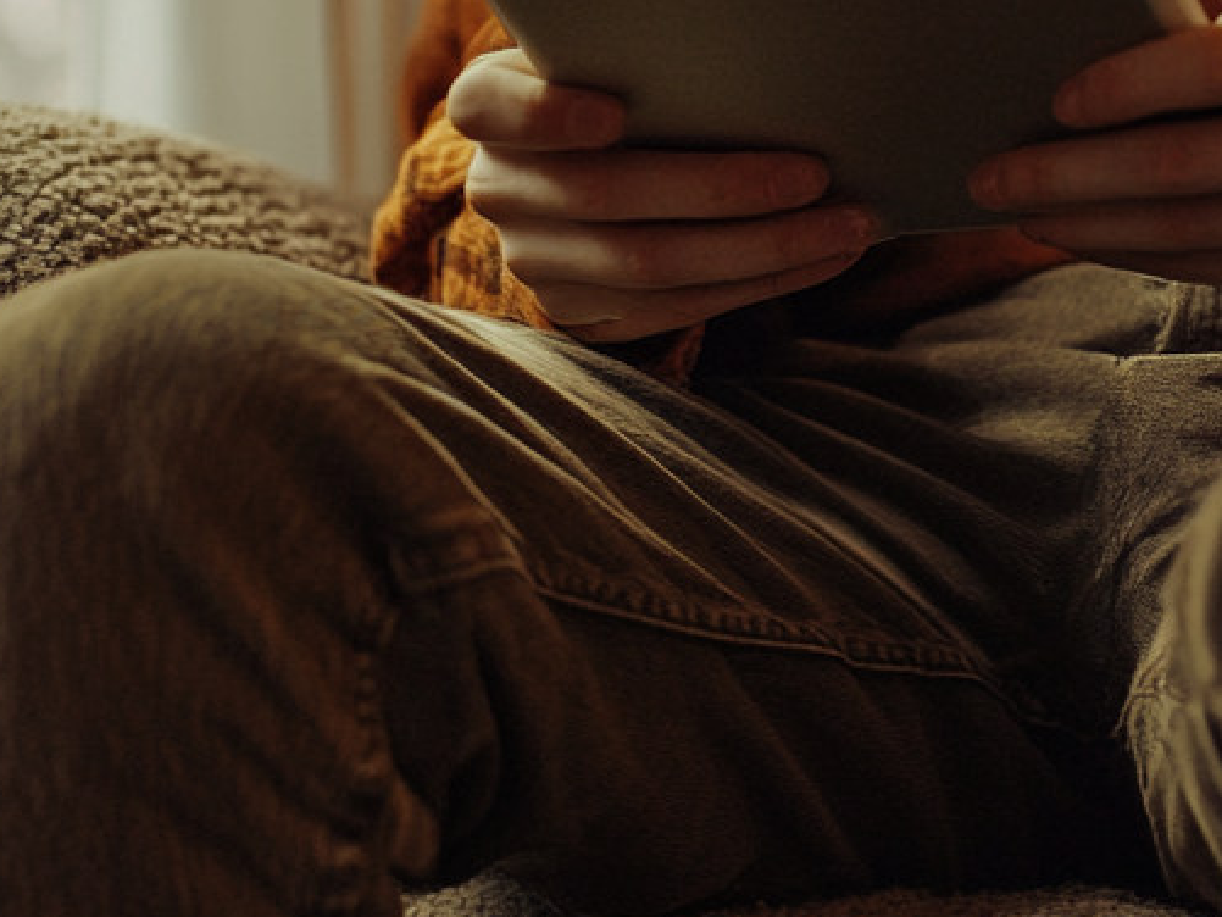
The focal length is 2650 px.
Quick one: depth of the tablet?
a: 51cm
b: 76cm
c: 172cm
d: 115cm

b

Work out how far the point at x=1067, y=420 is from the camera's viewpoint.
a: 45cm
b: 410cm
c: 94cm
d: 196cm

c

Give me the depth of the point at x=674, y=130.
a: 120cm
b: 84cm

b

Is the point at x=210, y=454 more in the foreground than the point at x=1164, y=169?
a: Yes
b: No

a

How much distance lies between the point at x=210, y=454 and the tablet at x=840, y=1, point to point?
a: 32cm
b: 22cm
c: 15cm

b

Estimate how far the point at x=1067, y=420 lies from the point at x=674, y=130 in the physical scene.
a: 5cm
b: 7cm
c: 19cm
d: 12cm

c

